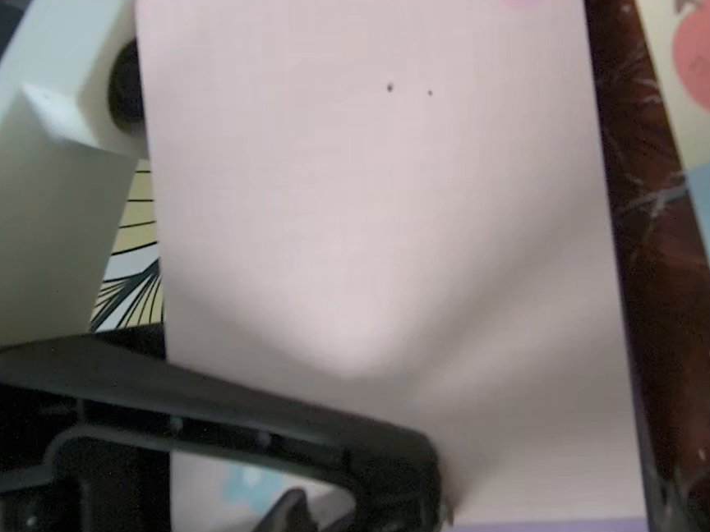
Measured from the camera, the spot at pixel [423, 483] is 102 mm away.
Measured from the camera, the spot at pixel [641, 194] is 94 mm away.
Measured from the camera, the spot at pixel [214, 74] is 119 mm away.
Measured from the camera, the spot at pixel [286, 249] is 115 mm away.
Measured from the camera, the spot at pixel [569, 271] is 94 mm away.
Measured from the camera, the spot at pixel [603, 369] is 92 mm away.
